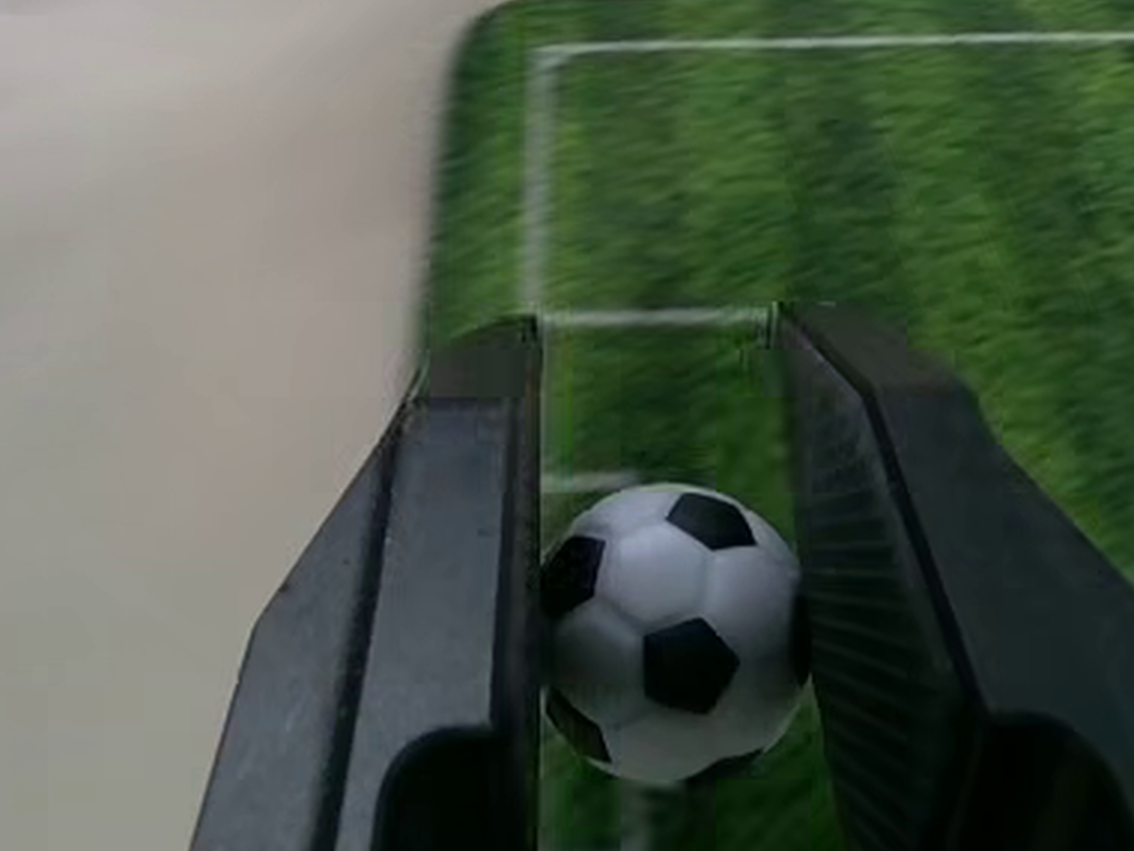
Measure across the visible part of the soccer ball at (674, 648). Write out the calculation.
Physical size: about 2.1 cm
Edge pixels: (665, 484), (682, 779)
Size in pixels = sqrt((682 - 665)^2 + (779 - 484)^2) = 295 px
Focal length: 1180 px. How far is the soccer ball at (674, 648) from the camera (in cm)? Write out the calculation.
Distance = focal length * physical size / size in pixels = 1180 * 2.1 / 295 = 8.4 cm
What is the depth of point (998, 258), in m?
0.145
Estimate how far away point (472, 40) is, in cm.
17.8
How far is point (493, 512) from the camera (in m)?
0.068
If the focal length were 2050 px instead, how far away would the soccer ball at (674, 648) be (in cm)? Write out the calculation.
Distance = focal length * physical size / size in pixels = 2050 * 2.1 / 295 = 14.6 cm
